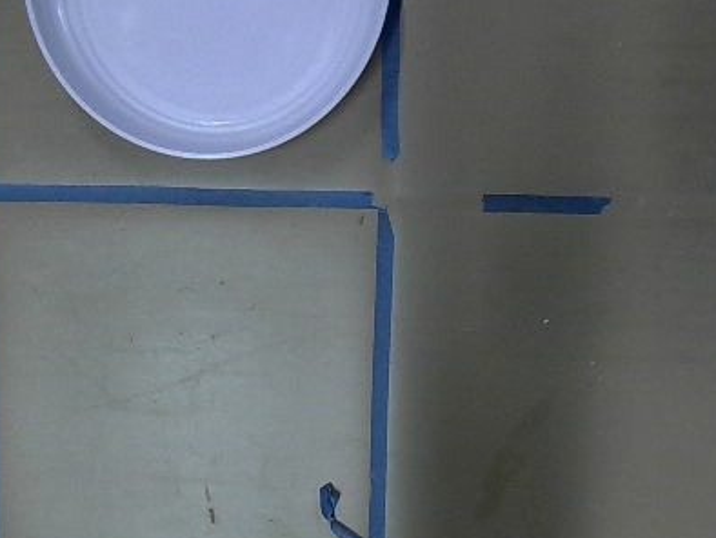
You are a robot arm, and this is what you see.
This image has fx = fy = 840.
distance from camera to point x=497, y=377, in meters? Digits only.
0.503
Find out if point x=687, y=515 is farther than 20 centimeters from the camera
yes
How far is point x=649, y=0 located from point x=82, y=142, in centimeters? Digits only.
33.6
